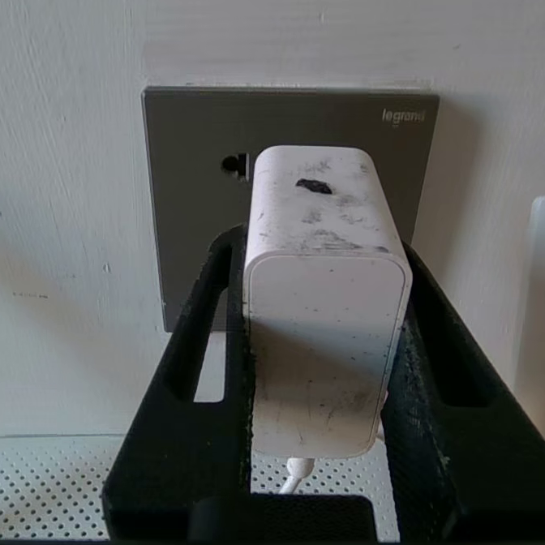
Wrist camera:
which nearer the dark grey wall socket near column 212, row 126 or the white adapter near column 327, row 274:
the white adapter
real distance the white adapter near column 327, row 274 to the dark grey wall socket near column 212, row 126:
85 mm
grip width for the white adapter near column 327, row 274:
29 mm
